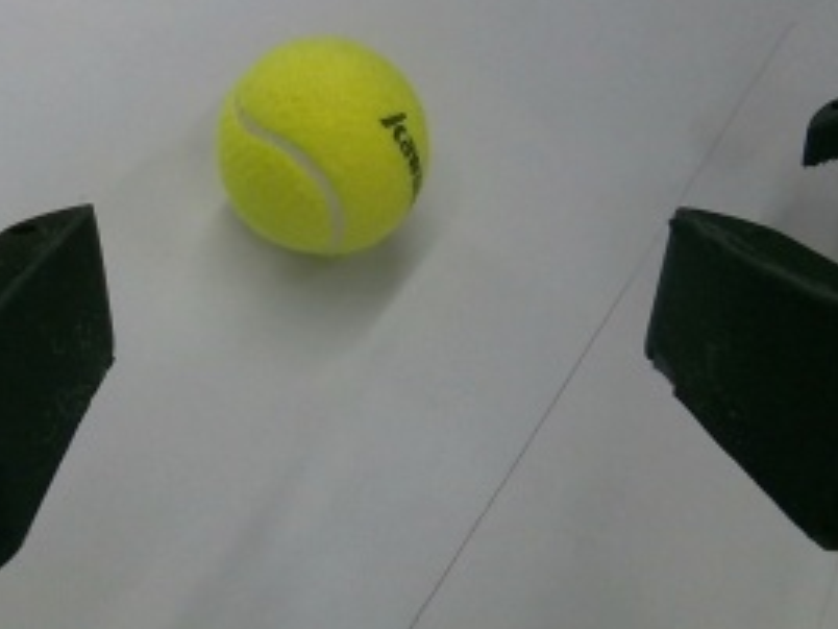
How much jaw opening does the yellow-green tennis ball require?
approximately 6.0 cm
Work out how far the yellow-green tennis ball is from the camera's viewpoint.
approximately 18.4 cm
